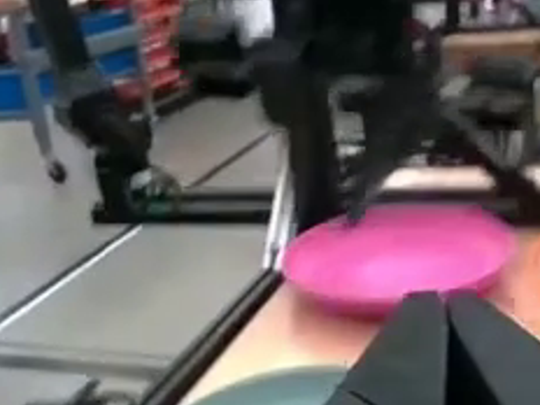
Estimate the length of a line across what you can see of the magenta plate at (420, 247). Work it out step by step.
Physical size ≈ 19.5 cm
Opposite edges: (291, 281), (511, 230)
Size in pixels = √((511 - 291)² + (281 - 230)²) = 226 px
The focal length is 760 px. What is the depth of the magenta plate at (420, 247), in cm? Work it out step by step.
Depth = focal length · physical size / size in pixels = 760 · 19.5 / 226 = 65.6 cm
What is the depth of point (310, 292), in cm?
61.0
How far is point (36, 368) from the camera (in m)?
2.318
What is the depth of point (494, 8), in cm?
216.4
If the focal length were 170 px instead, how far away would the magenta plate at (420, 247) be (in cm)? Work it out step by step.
Depth = focal length · physical size / size in pixels = 170 · 19.5 / 226 = 14.7 cm
